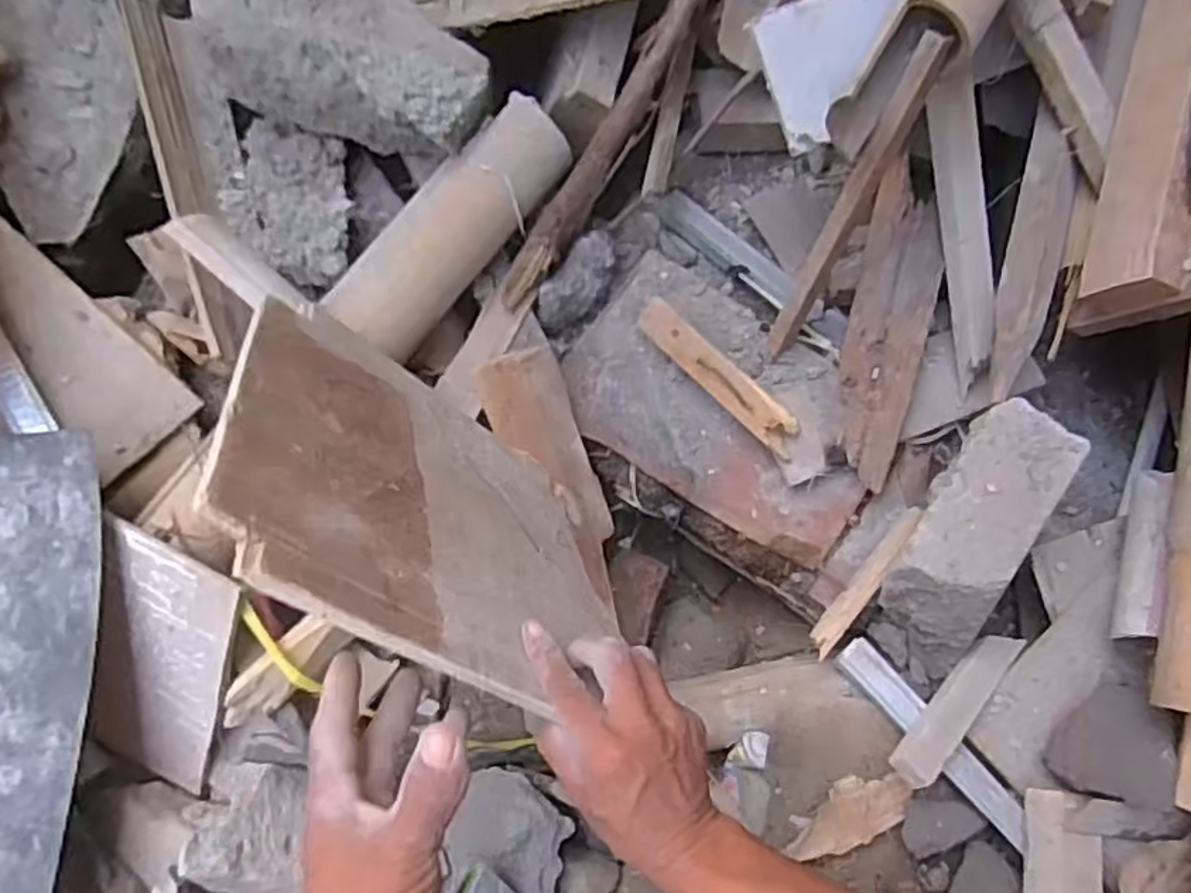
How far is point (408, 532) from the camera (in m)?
0.479
